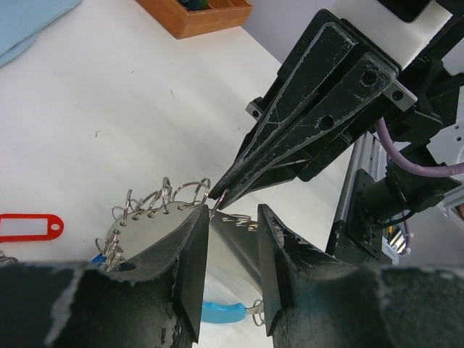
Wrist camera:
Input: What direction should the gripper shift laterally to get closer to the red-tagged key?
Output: Left
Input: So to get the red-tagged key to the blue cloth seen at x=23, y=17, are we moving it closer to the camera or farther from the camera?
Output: Farther
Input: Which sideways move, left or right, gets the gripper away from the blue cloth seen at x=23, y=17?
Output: Right
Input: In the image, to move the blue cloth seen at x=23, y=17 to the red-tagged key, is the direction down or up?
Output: Down
